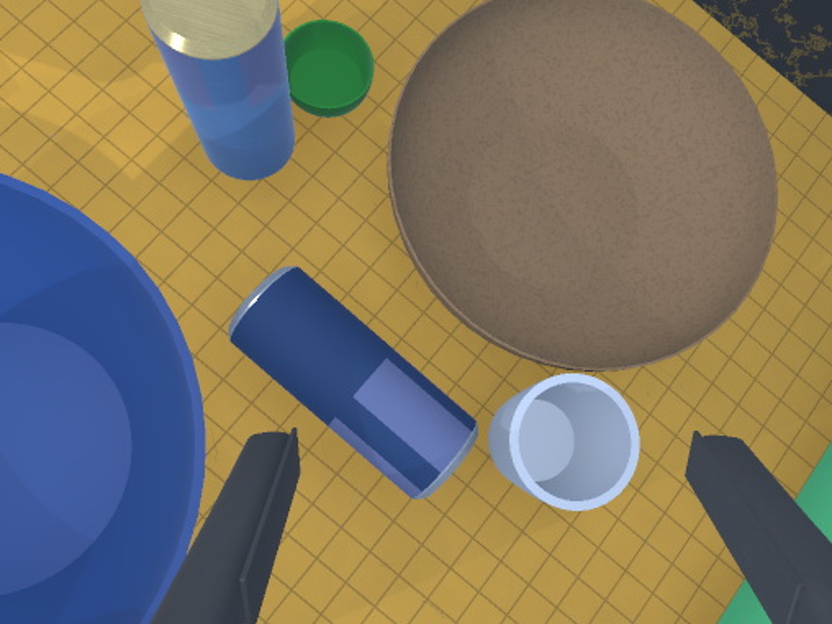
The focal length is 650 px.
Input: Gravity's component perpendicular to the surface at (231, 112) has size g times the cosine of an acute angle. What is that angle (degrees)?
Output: 90
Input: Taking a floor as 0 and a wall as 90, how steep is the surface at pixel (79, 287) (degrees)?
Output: 58
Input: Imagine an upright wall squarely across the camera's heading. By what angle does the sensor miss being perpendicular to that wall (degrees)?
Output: 13
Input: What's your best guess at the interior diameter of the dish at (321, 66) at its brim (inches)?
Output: 2.1
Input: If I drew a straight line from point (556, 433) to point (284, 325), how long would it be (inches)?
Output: 6.7
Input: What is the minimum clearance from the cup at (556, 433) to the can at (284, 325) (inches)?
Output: 0.4
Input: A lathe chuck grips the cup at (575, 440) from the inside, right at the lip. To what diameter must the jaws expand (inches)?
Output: 2.2
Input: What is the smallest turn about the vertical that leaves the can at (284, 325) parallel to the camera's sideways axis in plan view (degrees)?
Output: 40
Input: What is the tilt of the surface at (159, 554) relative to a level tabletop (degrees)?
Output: 65
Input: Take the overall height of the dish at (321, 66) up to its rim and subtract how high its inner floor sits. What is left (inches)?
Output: 0.8
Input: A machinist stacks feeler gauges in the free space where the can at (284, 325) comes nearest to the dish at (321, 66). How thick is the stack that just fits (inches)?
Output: 3.8
